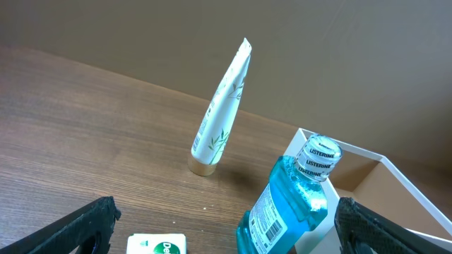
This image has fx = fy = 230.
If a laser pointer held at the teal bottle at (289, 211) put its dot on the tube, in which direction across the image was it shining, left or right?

left

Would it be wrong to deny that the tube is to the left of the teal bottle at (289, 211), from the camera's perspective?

yes

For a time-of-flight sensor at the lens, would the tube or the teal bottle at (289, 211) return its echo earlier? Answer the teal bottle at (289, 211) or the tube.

the teal bottle

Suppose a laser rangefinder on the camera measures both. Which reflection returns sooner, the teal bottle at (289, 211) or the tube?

the teal bottle

